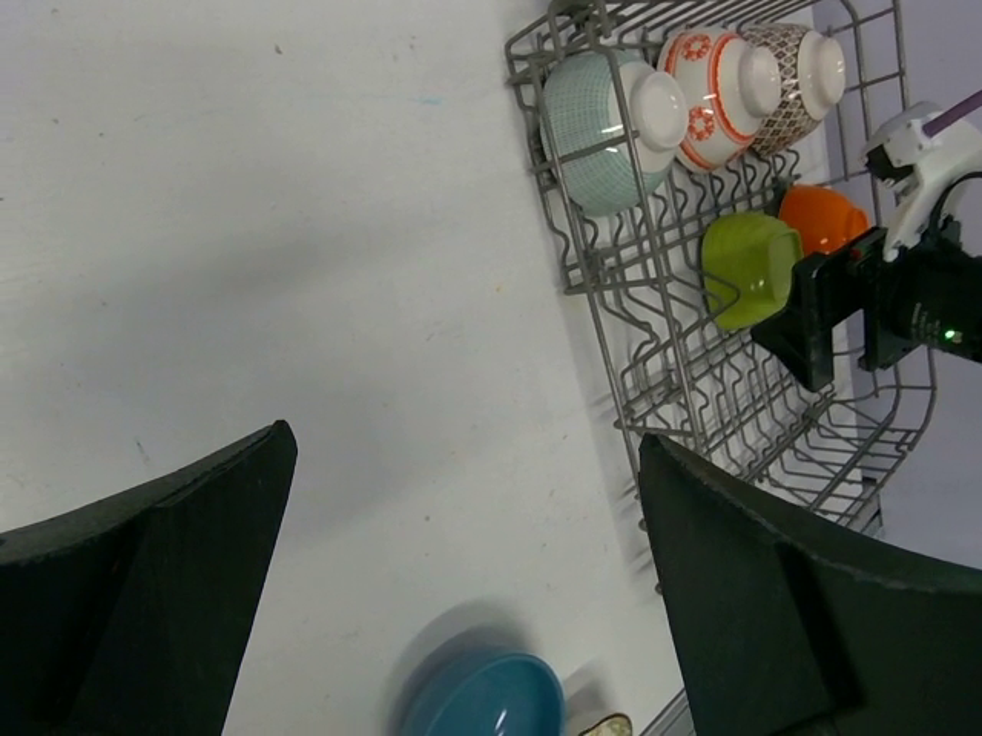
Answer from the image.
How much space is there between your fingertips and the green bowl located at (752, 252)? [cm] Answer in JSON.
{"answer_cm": 42.8}
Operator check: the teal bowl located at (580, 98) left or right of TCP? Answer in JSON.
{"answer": "right"}
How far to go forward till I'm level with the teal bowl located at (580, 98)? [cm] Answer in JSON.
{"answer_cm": 29.2}
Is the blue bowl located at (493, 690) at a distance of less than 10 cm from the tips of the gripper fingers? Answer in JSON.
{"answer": false}
